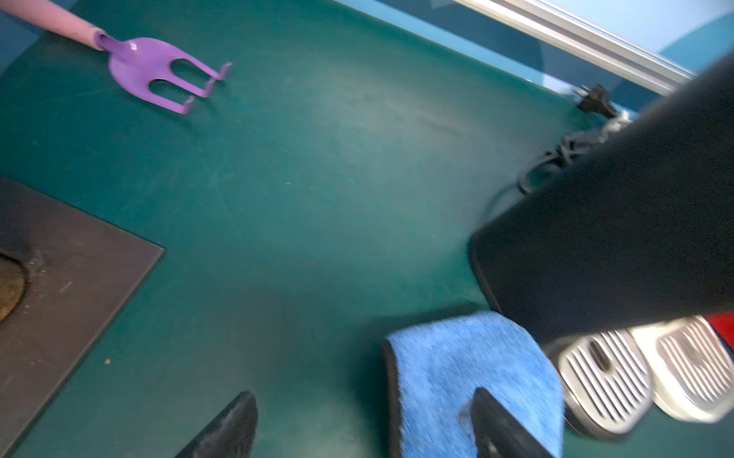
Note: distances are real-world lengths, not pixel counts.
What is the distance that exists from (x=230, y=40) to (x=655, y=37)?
62.0 cm

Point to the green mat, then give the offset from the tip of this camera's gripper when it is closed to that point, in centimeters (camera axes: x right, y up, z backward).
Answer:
[301, 223], offset (-5.3, 6.0, -12.7)

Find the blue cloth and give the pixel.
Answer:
[468,369]

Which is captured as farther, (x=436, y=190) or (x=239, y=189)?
(x=436, y=190)

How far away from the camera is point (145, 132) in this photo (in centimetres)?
21.9

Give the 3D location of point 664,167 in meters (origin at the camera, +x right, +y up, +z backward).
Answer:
(0.152, 0.032, -0.129)

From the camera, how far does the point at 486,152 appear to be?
1.057ft

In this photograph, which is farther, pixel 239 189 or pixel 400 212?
pixel 400 212

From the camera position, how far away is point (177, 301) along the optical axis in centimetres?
17.8

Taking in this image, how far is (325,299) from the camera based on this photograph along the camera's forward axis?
0.665ft

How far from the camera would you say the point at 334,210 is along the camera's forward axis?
23.5cm

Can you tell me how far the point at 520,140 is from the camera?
0.349 metres

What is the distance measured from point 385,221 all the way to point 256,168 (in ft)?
0.414

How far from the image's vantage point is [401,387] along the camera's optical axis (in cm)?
15.8

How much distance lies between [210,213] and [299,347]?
0.122 metres

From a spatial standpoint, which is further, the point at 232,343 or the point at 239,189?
the point at 239,189

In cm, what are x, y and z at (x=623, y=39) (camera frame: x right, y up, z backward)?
(40.0, 28.2, -39.3)

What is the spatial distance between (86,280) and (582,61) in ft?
2.125

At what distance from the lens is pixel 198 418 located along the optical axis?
157 mm
